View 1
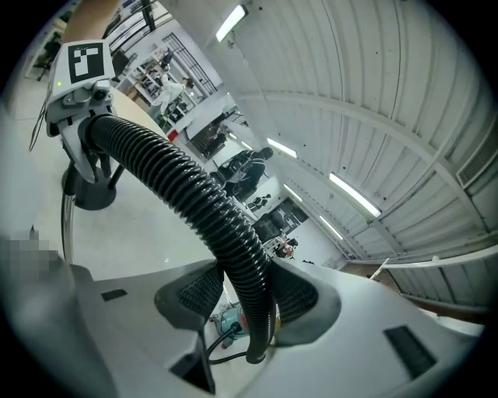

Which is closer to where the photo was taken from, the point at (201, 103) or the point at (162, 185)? point at (162, 185)
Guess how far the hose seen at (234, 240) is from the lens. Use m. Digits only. 0.07
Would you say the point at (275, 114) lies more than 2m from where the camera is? Yes.
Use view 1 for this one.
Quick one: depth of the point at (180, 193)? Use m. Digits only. 0.07
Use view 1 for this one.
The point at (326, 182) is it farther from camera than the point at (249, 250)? Yes.
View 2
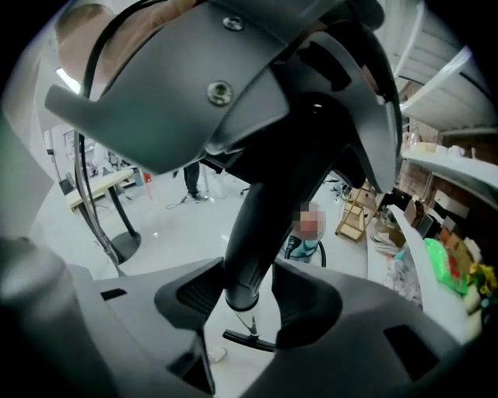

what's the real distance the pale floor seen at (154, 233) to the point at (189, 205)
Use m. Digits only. 0.67
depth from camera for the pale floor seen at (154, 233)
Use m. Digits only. 1.17
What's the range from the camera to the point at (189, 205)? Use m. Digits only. 1.73
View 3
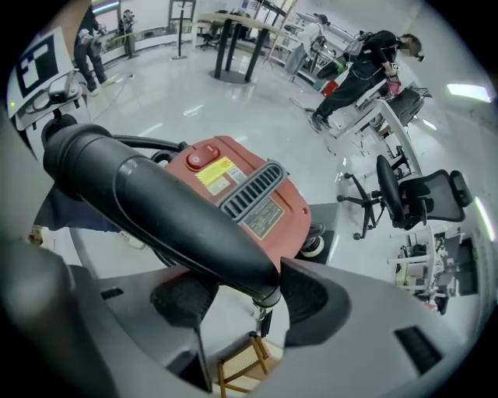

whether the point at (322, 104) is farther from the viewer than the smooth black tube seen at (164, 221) Yes.
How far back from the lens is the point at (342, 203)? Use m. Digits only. 0.89
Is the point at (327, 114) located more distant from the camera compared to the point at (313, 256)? Yes.
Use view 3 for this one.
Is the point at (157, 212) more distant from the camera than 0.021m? Yes.
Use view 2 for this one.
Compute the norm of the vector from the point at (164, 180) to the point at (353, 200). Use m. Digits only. 4.07
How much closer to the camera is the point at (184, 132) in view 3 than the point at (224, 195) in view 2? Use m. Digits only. 1.37
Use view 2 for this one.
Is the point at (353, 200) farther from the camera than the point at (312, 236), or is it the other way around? point at (353, 200)
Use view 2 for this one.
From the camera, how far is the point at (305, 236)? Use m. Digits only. 0.72
